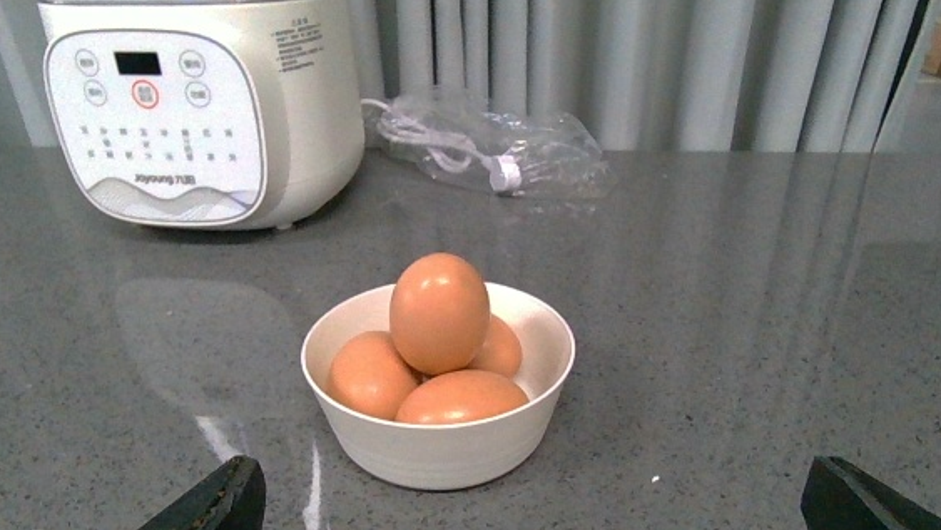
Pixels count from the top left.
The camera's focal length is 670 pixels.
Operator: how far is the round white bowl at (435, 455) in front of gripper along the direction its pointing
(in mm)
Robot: 121 mm.
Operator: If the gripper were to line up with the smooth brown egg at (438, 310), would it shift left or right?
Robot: Left.
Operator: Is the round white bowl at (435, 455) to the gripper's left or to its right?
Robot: Left.
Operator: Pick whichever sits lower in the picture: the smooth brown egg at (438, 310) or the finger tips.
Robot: The finger tips.
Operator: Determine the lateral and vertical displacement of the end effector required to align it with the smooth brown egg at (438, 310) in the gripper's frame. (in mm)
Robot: 20 mm left, 58 mm down.
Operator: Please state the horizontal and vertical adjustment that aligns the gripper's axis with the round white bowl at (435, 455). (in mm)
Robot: 21 mm left, 101 mm down.
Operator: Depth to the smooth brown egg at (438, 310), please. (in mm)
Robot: 267 mm.
